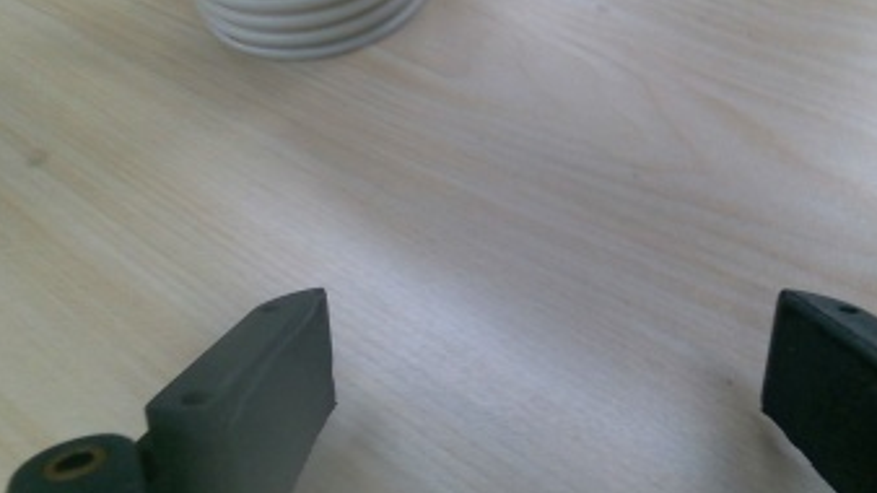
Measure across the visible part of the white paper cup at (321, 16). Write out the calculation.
Actual size: about 5.7 cm
Edge pixels: (203, 16), (408, 16)
Apparent size = 408 - 203 = 205 px
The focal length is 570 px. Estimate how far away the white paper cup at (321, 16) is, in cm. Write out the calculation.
Depth = focal length * actual size / apparent size = 570 * 5.7 / 205 = 15.8 cm
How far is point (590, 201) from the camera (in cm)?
13.3
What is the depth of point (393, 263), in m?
0.126
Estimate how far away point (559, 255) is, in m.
0.126
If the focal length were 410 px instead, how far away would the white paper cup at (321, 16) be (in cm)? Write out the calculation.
Depth = focal length * actual size / apparent size = 410 * 5.7 / 205 = 11.4 cm
